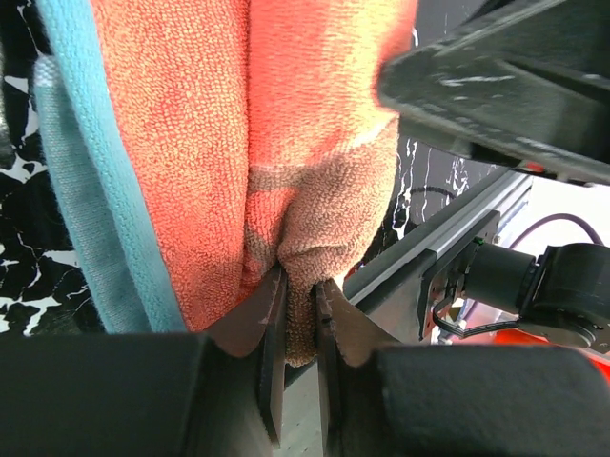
Question: Could you figure out which of the spot at column 472, row 71 and the spot at column 402, row 120 is farther away?
Answer: In this photo, of the spot at column 472, row 71 and the spot at column 402, row 120, the more distant one is the spot at column 402, row 120.

Question: What's the depth of the spot at column 503, row 244 in this frame?
Answer: The range from the camera to the spot at column 503, row 244 is 21.6 inches.

Question: distance camera the spot at column 287, row 173
Answer: The estimated depth of the spot at column 287, row 173 from the camera is 4.9 inches.

Question: Could you estimate how far the spot at column 371, row 41 is from the camera?
Answer: In this image, the depth of the spot at column 371, row 41 is roughly 4.2 inches.

Question: The spot at column 300, row 219 is how far from the camera?
Answer: The estimated depth of the spot at column 300, row 219 from the camera is 5.0 inches.

Question: How far away from the viewer does the spot at column 57, row 299 sit?
Answer: The depth of the spot at column 57, row 299 is 4.3 inches.

